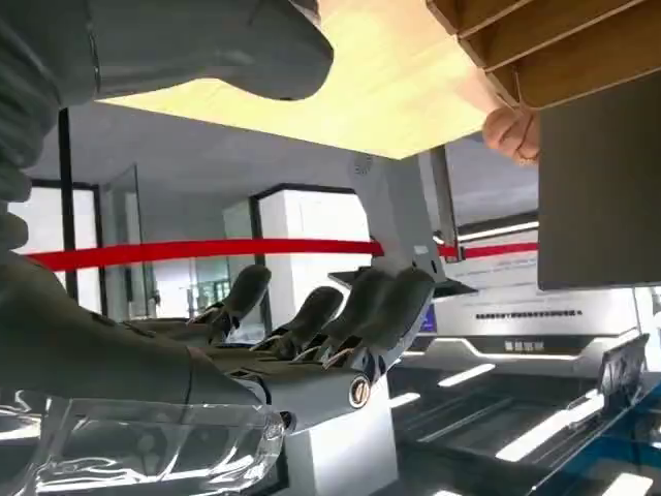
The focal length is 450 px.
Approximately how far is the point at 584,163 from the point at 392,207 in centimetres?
125.5

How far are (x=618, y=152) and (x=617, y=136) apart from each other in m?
0.01

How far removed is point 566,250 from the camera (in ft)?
0.88

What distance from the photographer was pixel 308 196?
3731 millimetres

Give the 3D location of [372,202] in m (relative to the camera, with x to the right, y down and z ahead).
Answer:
(0.150, -0.164, 1.605)

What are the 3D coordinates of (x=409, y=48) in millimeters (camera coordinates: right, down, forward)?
(75, -190, 425)

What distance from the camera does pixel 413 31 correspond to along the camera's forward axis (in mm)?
399

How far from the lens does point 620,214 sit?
252mm

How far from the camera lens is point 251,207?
12.571ft

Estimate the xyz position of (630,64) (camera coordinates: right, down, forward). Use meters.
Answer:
(0.137, -0.084, 0.203)

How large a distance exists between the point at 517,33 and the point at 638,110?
0.11m

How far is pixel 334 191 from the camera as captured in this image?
3.86m

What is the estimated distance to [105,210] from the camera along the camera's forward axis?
317.2 cm

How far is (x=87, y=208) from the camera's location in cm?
308.1

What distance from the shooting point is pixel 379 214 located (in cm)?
158.2

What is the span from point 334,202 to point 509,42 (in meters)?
3.63
